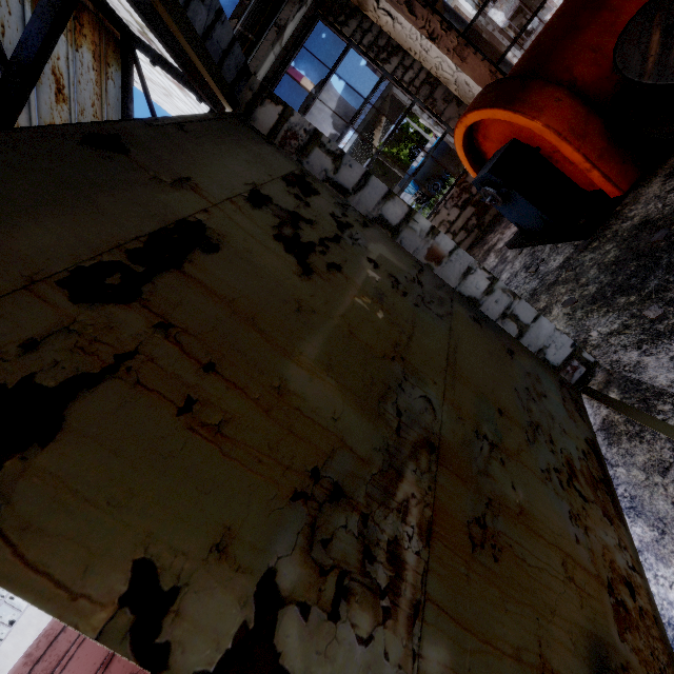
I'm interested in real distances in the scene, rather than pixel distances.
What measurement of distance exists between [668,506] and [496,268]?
532 cm

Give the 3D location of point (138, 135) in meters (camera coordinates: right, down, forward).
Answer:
(-1.07, -1.09, 1.82)

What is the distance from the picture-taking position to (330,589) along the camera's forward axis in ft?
3.29

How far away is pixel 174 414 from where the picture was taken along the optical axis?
41.8 inches

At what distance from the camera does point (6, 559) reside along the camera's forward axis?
0.71 m

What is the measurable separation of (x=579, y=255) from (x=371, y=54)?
7.17 m

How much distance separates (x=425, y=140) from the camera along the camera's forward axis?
172 ft

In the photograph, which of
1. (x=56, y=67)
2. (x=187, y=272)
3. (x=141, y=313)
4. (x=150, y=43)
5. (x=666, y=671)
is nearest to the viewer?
(x=141, y=313)

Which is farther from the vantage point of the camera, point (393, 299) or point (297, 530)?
point (393, 299)

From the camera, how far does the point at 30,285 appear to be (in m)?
1.06

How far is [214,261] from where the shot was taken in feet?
5.12

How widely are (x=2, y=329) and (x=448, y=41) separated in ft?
31.8

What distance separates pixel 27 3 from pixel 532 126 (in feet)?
16.5

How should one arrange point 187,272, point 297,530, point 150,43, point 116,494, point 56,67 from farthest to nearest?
1. point 150,43
2. point 56,67
3. point 187,272
4. point 297,530
5. point 116,494

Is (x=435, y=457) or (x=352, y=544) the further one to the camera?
(x=435, y=457)

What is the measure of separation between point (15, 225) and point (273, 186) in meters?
1.47

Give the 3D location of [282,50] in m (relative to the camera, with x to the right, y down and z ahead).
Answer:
(-1.31, -6.91, 8.12)

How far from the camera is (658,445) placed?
7.60ft

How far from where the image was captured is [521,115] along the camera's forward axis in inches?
171

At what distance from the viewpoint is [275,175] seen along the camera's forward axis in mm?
2406

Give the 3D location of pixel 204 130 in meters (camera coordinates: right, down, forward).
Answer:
(-0.88, -1.38, 2.25)

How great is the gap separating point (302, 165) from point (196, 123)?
0.84m

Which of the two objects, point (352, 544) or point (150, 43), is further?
point (150, 43)
